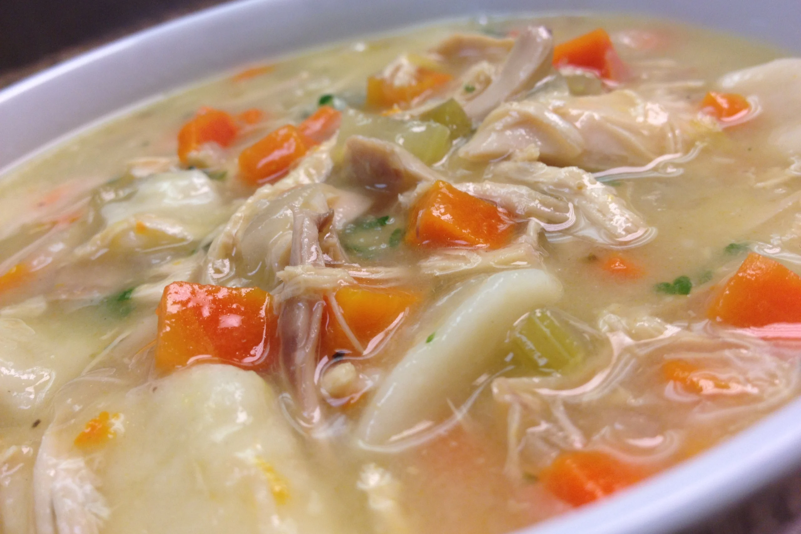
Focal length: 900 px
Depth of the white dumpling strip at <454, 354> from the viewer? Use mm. 105 mm
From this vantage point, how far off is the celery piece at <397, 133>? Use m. 0.142 m
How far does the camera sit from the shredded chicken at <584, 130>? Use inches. 5.4 in
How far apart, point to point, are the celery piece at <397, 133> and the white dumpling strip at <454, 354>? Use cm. 4.9 cm
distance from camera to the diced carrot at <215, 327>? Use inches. 4.4 in
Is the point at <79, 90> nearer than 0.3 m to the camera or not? yes
